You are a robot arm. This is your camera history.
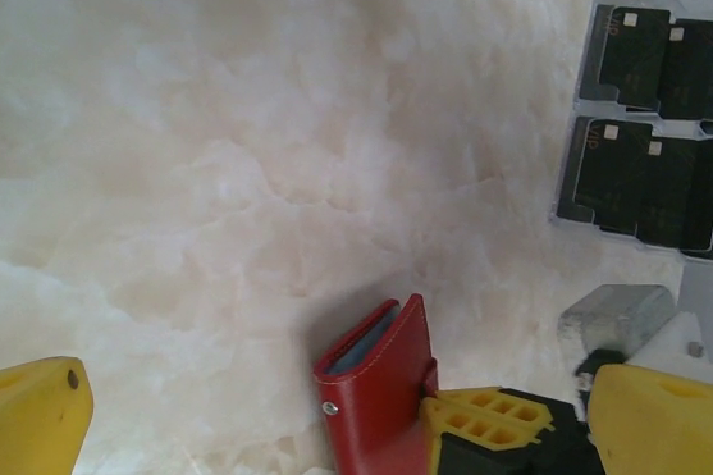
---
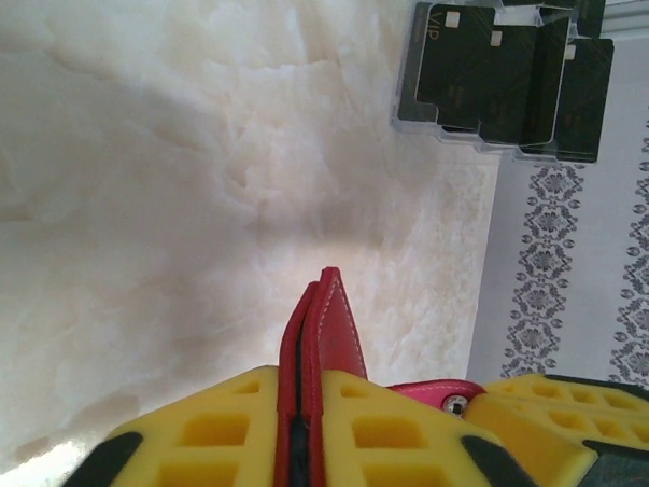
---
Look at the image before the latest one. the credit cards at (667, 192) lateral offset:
9.5 inches right
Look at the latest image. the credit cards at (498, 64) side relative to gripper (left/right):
Right
